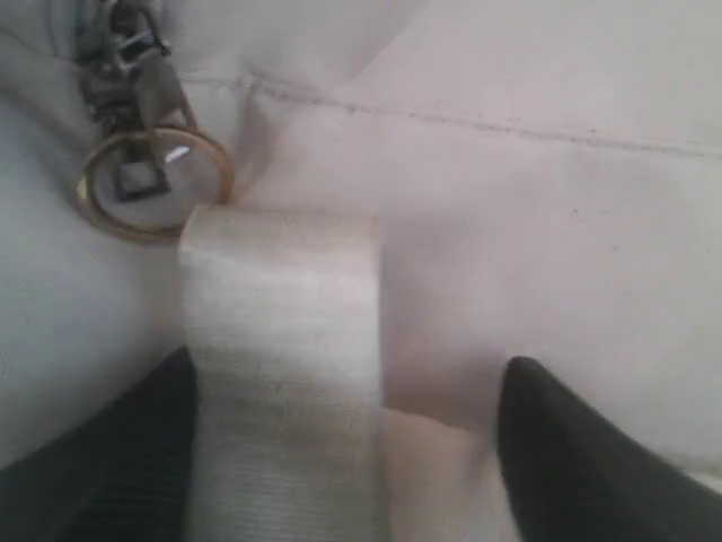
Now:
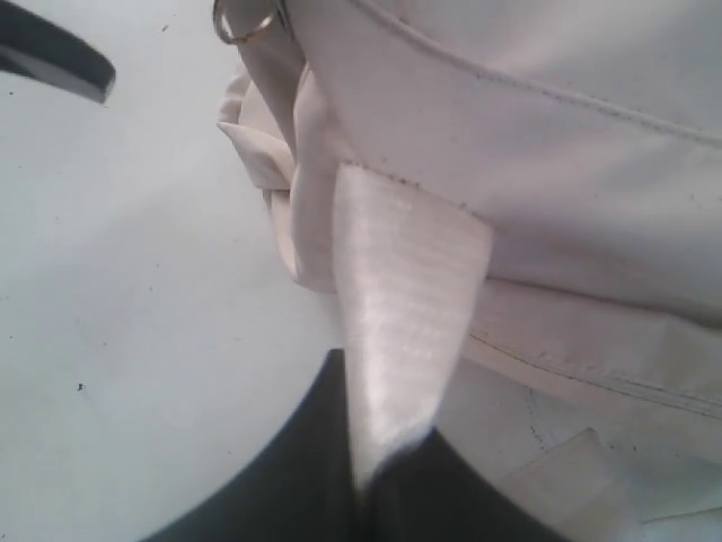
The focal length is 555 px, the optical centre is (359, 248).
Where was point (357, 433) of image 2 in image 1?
moved
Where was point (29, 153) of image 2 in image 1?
out of view
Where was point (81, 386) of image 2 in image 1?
out of view
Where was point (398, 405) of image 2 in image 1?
moved
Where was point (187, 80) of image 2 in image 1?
out of view
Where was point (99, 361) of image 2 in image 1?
out of view
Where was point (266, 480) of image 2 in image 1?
on the gripper
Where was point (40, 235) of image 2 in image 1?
out of view
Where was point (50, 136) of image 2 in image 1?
out of view
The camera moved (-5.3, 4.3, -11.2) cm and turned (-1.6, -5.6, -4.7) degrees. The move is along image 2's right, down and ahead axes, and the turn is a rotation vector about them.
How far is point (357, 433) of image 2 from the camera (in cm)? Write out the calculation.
Match in image 1: it moved, so can't triangulate
Depth: about 8.6 cm
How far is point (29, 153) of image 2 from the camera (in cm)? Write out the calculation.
Match in image 1: out of view, so can't triangulate
Depth: about 31.9 cm
